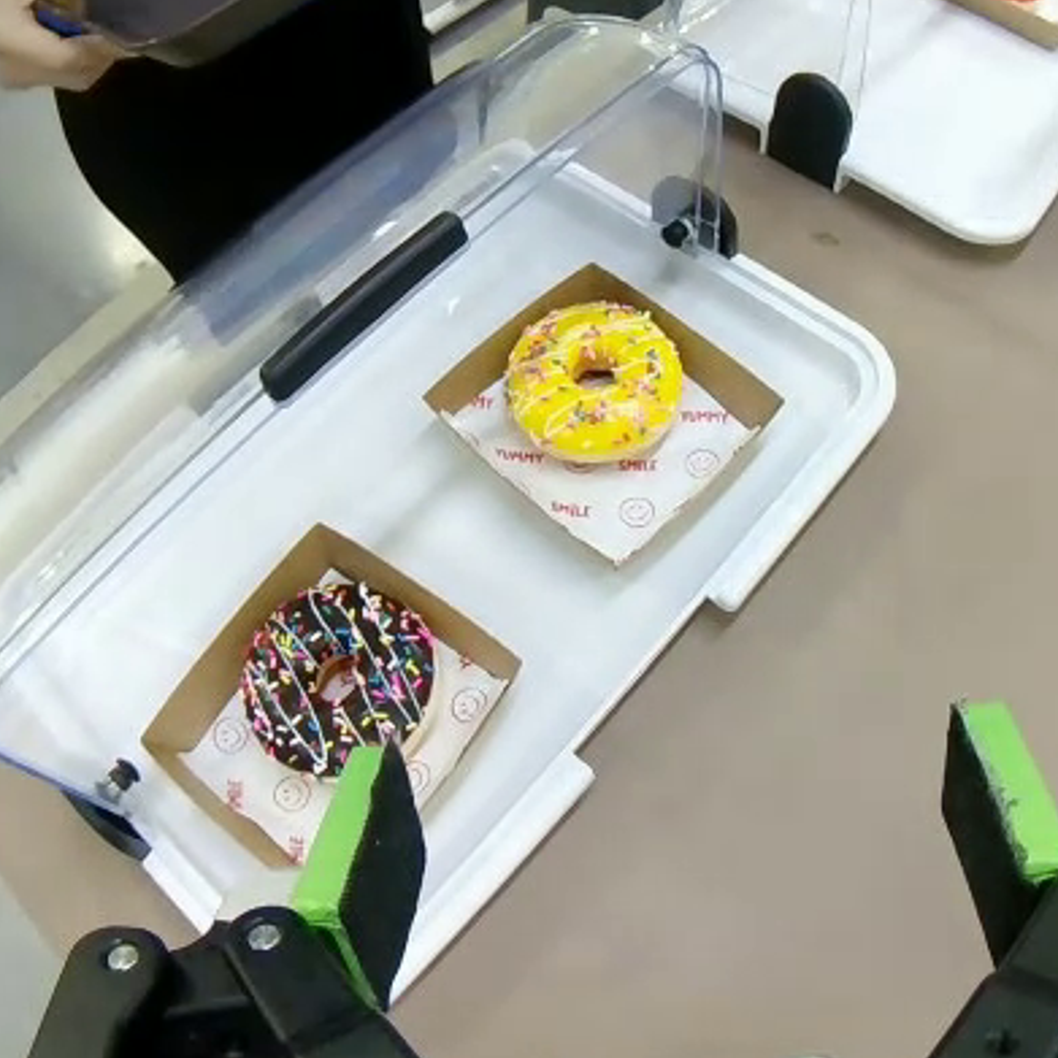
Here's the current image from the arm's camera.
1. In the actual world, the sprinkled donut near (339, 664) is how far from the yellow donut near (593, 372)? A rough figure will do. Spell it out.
Eight inches.
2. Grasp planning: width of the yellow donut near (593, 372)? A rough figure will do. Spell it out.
Four inches.
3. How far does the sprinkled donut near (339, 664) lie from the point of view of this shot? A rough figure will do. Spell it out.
Seventeen inches.
